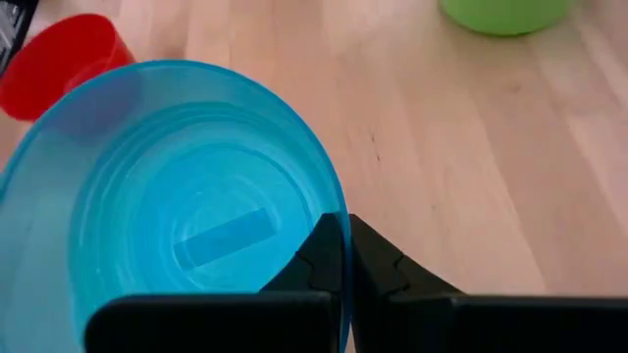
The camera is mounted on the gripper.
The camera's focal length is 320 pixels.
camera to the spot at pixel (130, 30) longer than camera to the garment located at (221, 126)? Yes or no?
garment not visible
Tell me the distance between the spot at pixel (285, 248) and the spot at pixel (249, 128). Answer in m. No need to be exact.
0.05m
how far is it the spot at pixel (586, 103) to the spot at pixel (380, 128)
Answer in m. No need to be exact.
0.13m
